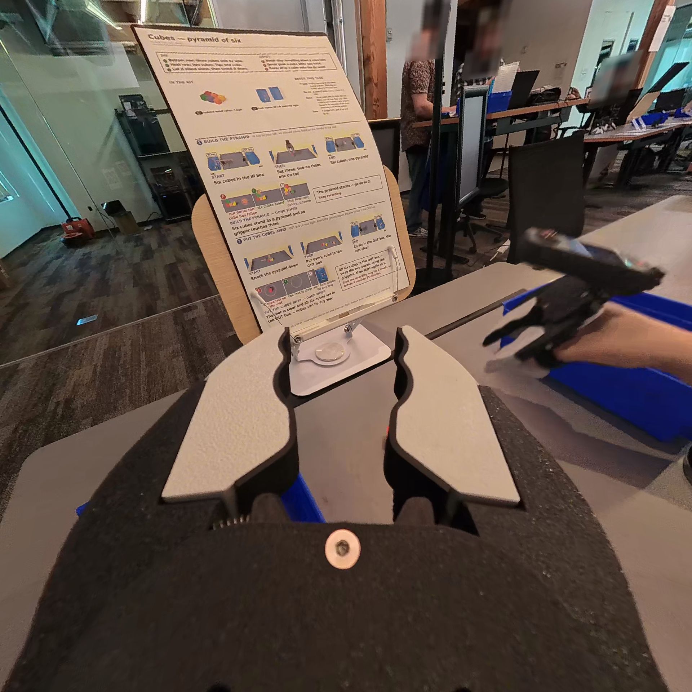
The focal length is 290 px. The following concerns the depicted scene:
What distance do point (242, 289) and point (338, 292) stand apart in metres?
0.151

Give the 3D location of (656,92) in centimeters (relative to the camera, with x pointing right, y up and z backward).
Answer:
(322.0, 263.3, -301.4)

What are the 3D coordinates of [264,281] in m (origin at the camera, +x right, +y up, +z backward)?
(-0.119, 0.094, -0.423)

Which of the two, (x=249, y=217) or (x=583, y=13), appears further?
(x=583, y=13)

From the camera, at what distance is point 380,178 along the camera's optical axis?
0.485 metres

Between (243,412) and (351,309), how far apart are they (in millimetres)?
419

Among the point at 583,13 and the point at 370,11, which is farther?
the point at 583,13

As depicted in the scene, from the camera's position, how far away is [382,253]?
0.507m

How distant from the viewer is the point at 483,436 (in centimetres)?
7.5

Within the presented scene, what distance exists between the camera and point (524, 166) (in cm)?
110.2

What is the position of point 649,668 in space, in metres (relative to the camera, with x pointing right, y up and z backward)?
(0.043, -0.046, -0.041)

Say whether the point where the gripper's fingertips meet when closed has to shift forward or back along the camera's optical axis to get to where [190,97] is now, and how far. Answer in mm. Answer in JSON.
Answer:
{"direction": "forward", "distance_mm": 233}

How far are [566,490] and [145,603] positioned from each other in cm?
8.0

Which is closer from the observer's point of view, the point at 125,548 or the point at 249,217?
the point at 125,548

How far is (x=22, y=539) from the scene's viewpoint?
381 mm

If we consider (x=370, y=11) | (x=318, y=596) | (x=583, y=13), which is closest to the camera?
(x=318, y=596)

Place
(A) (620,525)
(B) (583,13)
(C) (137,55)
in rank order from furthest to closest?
1. (B) (583,13)
2. (C) (137,55)
3. (A) (620,525)

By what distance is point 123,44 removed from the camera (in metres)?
4.325

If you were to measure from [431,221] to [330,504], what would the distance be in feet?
6.885

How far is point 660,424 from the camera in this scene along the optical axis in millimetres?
390

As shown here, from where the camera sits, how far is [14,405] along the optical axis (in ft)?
5.787

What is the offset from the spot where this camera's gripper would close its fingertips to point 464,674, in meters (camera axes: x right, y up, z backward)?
(0.016, -0.050, 0.107)

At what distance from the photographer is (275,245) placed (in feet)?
1.389

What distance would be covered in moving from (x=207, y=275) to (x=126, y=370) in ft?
5.177

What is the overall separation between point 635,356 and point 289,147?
50.0 cm

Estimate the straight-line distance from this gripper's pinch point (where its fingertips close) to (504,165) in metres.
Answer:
6.171

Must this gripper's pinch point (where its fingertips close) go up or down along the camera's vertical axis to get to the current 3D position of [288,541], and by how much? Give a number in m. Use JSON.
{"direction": "down", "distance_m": 0.042}
